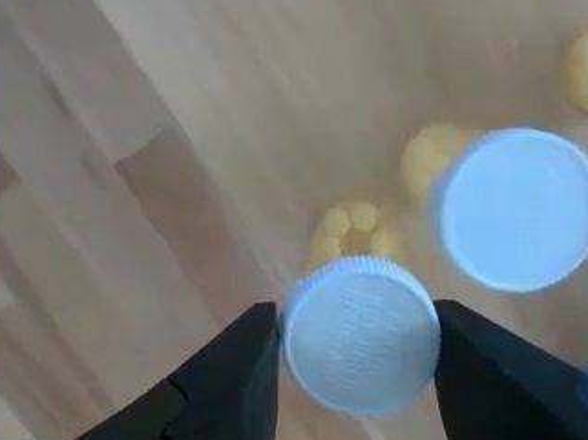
**Question:** Find the distance between the white cap at pixel (x=362, y=333) and the camera.
(1) 95 mm
(2) 52 mm
**Answer:** (1) 95 mm

**Question:** How big is the sideways gap from the hand to the white cap at pixel (x=362, y=333), and which way?
**Answer:** Left by 2 mm.

